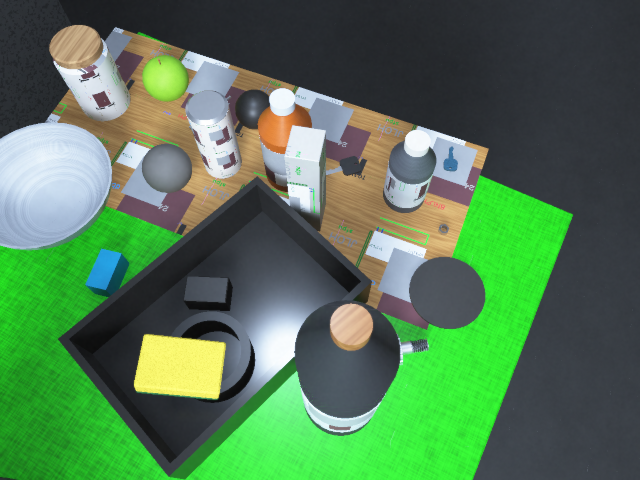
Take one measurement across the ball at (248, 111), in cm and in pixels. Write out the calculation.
Actual size ≈ 5.3 cm
Edge pixels: (242, 124), (259, 90)
Apparent size = √((259 - 242)² + (124 - 90)²) = 38 px
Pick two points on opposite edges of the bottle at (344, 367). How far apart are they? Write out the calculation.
Actual size ≈ 8.4 cm
Edge pixels: (298, 377), (400, 356)
Apparent size = √((400 - 298)² + (377 - 356)²) = 104 px
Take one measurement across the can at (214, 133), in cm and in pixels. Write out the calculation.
Actual size ≈ 4.9 cm
Edge pixels: (196, 140), (233, 128)
Apparent size = √((233 - 196)² + (140 - 128)²) = 39 px
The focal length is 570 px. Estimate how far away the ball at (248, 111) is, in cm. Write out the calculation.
Depth = focal length · actual size / apparent size = 570 · 5.3 / 38 = 79.5 cm
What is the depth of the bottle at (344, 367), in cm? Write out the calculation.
Depth = focal length · actual size / apparent size = 570 · 8.4 / 104 = 46.0 cm
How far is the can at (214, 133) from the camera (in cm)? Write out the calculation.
Depth = focal length · actual size / apparent size = 570 · 4.9 / 39 = 71.6 cm
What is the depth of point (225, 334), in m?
0.712
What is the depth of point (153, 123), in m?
0.849
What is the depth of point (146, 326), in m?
0.717
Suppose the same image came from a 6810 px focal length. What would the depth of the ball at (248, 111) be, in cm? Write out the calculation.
Depth = focal length · actual size / apparent size = 6810 · 5.3 / 38 = 949.8 cm
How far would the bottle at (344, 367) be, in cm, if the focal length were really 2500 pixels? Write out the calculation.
Depth = focal length · actual size / apparent size = 2500 · 8.4 / 104 = 201.9 cm
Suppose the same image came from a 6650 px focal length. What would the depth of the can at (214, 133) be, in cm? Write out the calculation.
Depth = focal length · actual size / apparent size = 6650 · 4.9 / 39 = 835.5 cm
